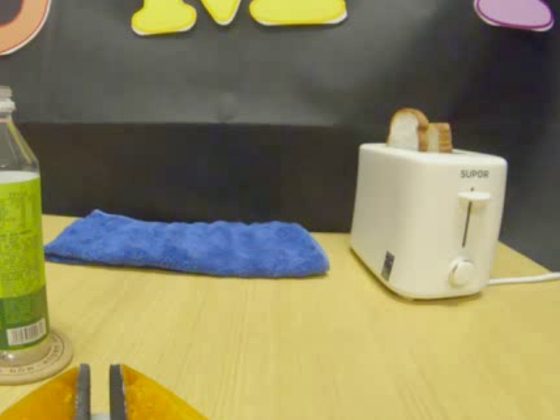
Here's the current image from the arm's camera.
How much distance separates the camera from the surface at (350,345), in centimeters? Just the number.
33.6

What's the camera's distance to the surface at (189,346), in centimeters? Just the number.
30.7

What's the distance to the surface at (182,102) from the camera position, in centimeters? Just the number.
63.7

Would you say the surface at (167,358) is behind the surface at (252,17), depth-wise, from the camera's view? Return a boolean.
False

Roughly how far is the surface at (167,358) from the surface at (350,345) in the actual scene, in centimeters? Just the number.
15.2

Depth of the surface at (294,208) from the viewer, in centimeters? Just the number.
66.5

